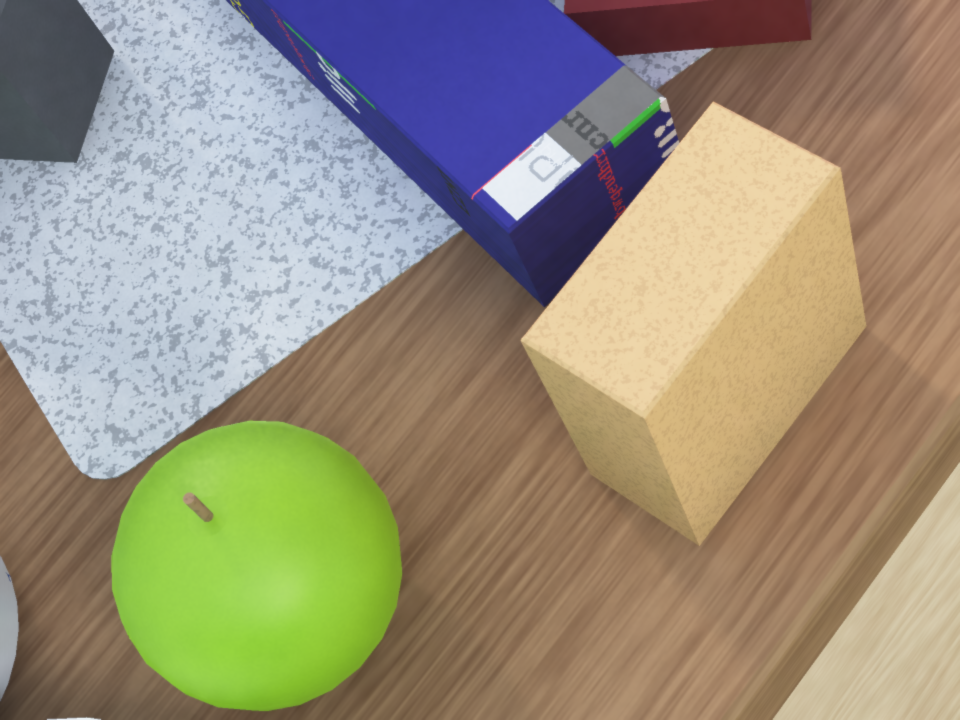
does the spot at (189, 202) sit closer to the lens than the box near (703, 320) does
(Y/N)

N

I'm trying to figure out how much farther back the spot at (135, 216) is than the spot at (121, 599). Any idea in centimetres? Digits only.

10.2

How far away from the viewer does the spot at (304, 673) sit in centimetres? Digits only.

38.8

